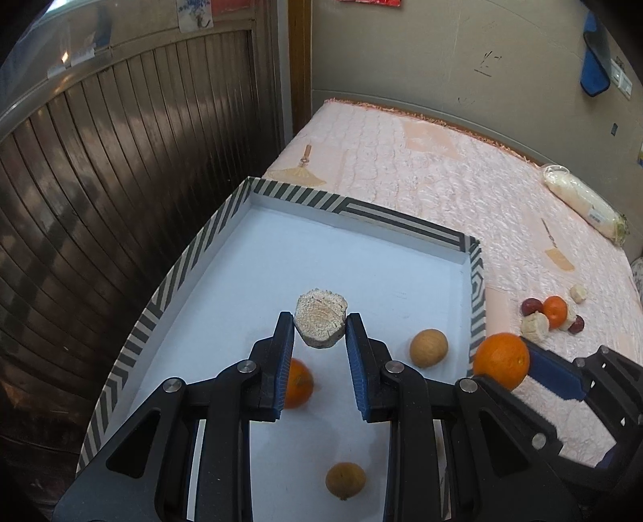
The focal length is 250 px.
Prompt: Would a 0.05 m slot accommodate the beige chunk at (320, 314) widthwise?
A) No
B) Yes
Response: B) Yes

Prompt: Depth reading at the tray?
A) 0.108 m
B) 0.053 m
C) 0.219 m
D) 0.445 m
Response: C) 0.219 m

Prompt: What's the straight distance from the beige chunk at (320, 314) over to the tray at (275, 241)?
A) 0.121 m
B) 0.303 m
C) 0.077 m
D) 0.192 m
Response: A) 0.121 m

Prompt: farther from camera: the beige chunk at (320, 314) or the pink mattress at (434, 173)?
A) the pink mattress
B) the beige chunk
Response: A) the pink mattress

